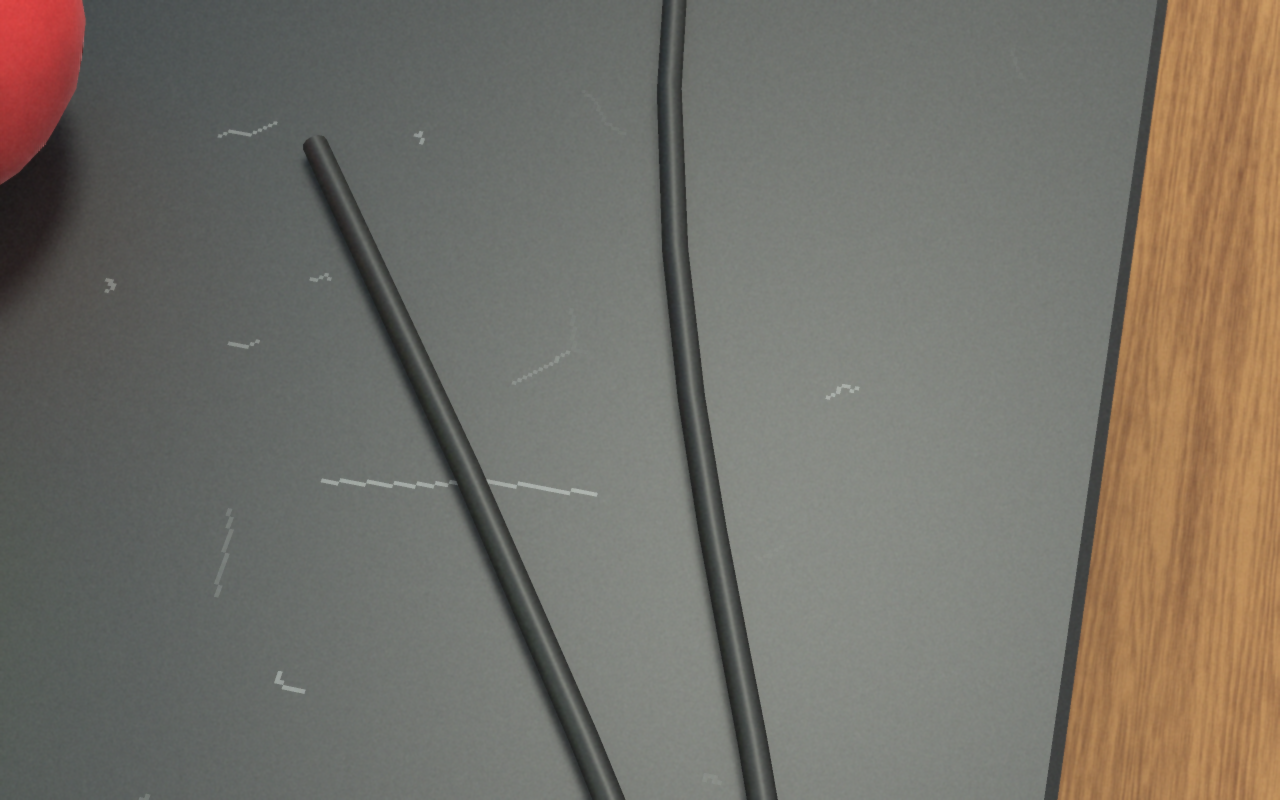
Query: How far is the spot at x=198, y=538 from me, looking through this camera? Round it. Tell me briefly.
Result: Seen from the camera, the spot at x=198, y=538 lies at a depth of 34 cm.
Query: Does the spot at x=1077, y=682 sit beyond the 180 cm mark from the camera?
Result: no
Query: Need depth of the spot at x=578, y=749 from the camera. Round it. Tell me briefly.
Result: The distance between the lens and the spot at x=578, y=749 is 32 cm.
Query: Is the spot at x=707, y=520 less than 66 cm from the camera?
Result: yes
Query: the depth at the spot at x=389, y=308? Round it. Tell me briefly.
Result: The camera is separated from the spot at x=389, y=308 by 36 cm.
